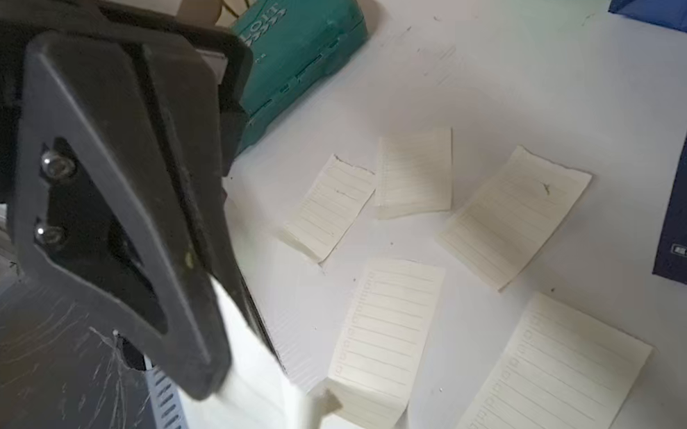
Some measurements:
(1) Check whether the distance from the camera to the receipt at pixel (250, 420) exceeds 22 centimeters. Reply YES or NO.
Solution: NO
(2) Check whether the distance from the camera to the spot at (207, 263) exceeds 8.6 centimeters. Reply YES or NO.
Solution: YES
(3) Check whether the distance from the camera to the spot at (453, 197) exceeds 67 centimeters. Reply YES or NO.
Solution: NO
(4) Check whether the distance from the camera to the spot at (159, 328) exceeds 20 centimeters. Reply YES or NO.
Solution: NO
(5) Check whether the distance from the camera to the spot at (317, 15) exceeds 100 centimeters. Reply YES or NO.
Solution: NO
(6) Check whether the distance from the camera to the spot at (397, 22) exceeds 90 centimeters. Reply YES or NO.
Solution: NO
